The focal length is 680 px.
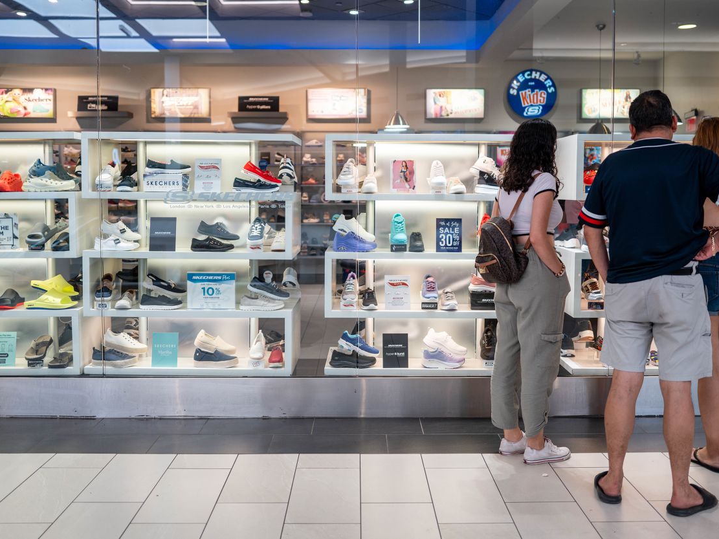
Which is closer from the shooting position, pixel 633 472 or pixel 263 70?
pixel 633 472

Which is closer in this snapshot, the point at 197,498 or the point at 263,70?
the point at 197,498

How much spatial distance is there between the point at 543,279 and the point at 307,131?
5.90ft

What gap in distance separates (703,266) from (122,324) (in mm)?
3273

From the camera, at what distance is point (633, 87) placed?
4.17m

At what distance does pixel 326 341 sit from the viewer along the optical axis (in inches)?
167

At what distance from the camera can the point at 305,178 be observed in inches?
172

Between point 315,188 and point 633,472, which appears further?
point 315,188

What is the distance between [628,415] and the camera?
2783mm

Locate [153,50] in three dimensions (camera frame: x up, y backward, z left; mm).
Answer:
(1332, -4132, 1253)

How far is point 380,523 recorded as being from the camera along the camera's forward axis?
8.59 feet

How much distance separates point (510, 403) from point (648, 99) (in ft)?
5.05

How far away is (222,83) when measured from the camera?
4.14 m

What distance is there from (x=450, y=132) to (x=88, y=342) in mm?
2610

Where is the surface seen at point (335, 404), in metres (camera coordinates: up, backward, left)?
(-0.81, -4.05, 0.14)

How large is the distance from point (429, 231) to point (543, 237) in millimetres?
1426

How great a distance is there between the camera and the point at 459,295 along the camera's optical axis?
4416mm

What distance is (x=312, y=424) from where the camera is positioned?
3895mm

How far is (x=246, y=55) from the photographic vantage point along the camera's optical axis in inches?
164

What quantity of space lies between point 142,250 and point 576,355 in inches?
111

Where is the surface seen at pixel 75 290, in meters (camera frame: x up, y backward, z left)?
(-0.13, -4.24, 1.77)
